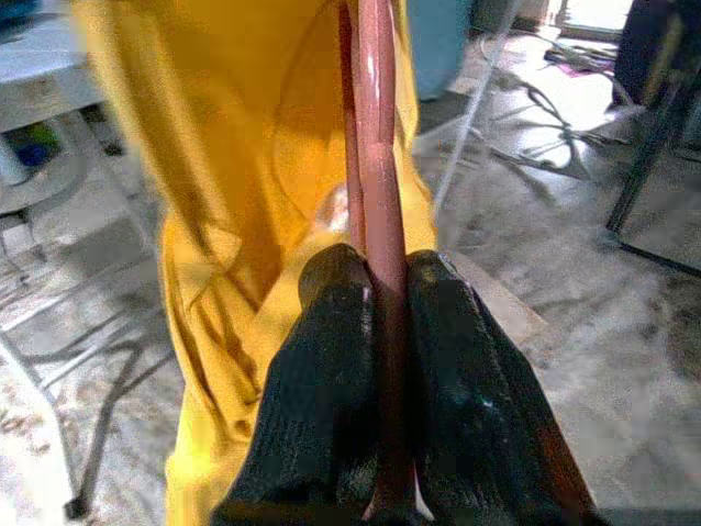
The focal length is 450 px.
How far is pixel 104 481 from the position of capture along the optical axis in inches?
32.31

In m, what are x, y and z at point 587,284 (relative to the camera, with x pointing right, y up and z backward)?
(0.594, -0.055, -1.106)

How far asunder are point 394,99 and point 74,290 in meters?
1.32

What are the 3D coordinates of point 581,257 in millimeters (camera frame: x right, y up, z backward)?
(620, 15, -1182)

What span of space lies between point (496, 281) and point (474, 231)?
21.2 cm

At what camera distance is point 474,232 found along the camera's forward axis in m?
1.28

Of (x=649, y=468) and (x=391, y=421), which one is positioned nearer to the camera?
(x=391, y=421)

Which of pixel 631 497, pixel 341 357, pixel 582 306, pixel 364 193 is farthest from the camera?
pixel 582 306

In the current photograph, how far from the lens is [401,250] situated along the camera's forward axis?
0.293 feet

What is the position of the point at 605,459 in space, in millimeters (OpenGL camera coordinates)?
(464, -357, -804)

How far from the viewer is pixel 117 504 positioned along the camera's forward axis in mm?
790

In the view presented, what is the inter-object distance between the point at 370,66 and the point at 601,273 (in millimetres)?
1219

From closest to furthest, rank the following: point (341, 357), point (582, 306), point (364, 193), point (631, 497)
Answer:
point (341, 357)
point (364, 193)
point (631, 497)
point (582, 306)

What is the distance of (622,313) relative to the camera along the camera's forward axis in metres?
1.03

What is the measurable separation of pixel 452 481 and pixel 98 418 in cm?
104.6

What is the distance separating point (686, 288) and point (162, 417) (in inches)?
49.18

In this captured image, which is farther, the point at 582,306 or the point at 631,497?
the point at 582,306

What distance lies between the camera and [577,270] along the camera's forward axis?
1.14 metres

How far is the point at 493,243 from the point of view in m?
1.24

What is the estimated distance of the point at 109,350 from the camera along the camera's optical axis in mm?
1033

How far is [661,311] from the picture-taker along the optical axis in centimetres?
103.1

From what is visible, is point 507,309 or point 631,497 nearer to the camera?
point 631,497

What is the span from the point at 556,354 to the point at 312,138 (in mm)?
954
